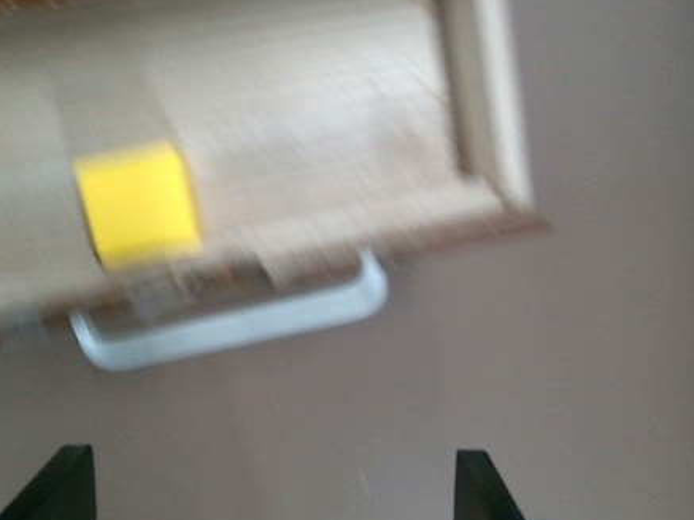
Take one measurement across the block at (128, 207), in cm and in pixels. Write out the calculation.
Actual size ≈ 5.6 cm
Opposite edges: (84, 217), (194, 194)
Size in pixels = √((194 − 84)² + (217 − 194)²) = 112 px
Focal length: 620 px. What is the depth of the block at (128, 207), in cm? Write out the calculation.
Distance = focal length × actual size / size in pixels = 620 × 5.6 / 112 = 31.0 cm
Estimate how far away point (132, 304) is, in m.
0.319
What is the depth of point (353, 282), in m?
0.342
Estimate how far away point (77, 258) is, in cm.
35.1
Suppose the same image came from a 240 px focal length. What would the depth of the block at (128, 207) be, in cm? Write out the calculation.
Distance = focal length × actual size / size in pixels = 240 × 5.6 / 112 = 12.0 cm
